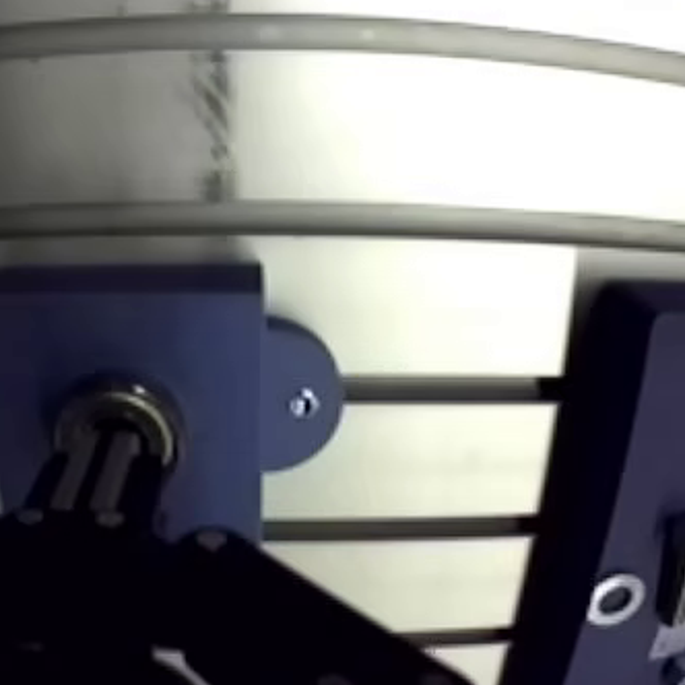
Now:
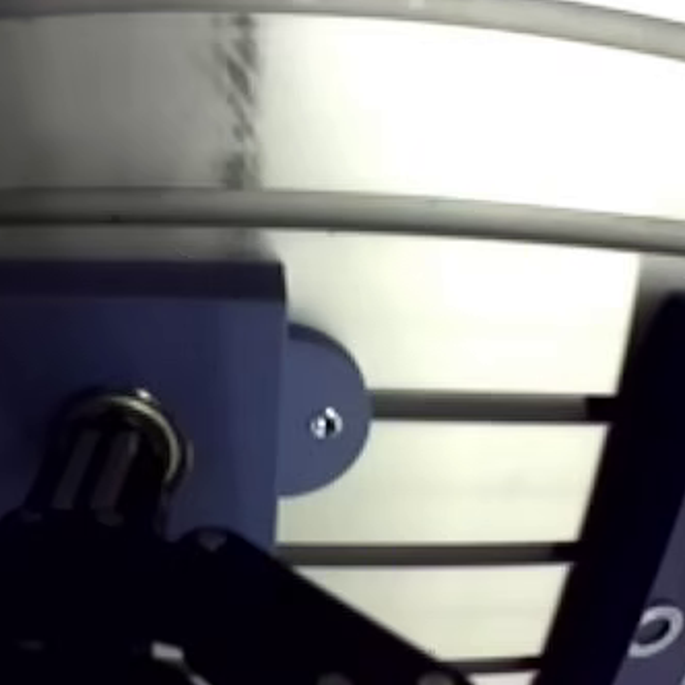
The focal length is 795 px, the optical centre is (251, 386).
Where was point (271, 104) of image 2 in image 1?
[244, 127]
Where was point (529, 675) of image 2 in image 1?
[503, 647]
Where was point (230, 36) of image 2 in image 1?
[205, 70]
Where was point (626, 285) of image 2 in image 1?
[565, 276]
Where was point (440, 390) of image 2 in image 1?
[403, 376]
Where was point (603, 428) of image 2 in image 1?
[554, 406]
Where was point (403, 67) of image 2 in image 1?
[357, 91]
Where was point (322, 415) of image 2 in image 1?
[300, 396]
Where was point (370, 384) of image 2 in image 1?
[343, 370]
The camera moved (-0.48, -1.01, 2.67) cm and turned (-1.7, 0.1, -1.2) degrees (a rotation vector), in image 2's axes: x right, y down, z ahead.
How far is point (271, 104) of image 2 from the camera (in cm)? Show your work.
In image 1: (244, 127)
Lens distortion: too large to triangulate
Estimated depth ≈ 16.5 cm
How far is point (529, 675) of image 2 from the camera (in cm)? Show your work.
In image 1: (503, 647)
Lens distortion: too large to triangulate
Estimated depth ≈ 25.0 cm
